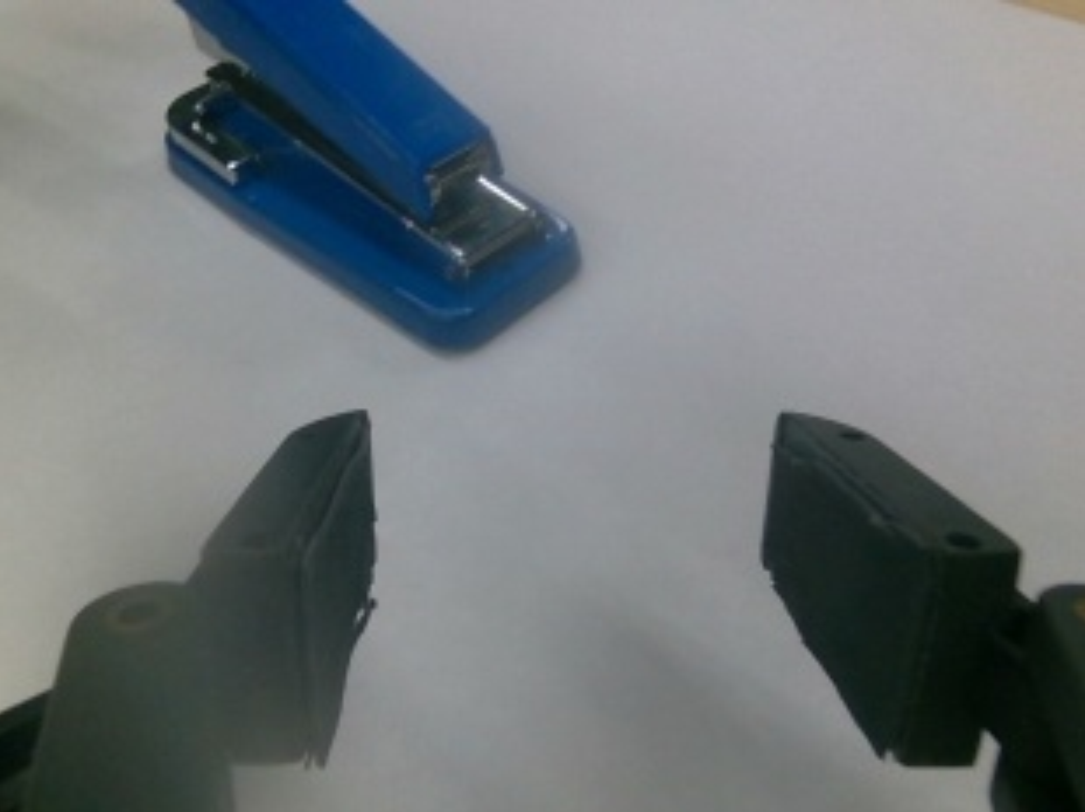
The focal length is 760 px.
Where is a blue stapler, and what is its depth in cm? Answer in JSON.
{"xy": [327, 141], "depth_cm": 19.3}
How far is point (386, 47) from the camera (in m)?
0.18
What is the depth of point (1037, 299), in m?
0.18
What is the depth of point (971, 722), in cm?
7.0
